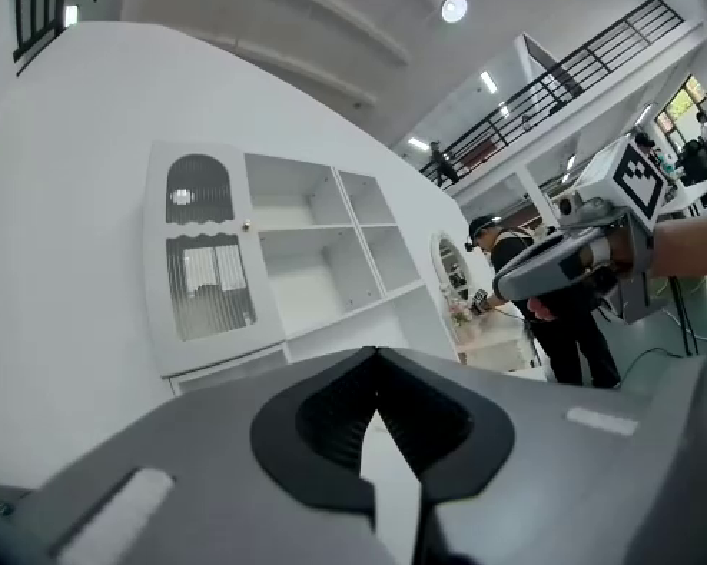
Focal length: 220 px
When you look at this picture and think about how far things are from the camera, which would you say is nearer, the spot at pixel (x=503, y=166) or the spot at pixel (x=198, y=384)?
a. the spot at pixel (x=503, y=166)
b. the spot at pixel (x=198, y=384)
b.
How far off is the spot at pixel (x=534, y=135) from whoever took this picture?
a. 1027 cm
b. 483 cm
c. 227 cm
c.
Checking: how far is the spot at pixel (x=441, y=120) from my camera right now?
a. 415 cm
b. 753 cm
a.
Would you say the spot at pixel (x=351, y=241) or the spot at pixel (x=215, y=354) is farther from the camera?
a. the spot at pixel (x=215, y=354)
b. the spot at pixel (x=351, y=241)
b.
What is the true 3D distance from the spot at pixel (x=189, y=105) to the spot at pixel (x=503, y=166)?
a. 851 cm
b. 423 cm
b.
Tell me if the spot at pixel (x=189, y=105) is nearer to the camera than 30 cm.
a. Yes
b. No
b.
